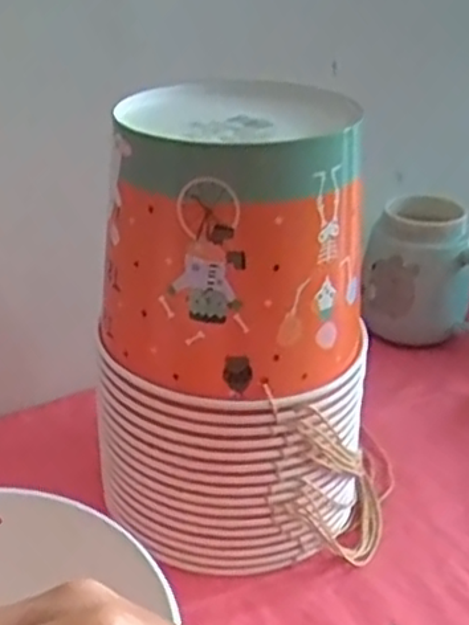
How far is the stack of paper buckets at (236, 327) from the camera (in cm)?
45.9
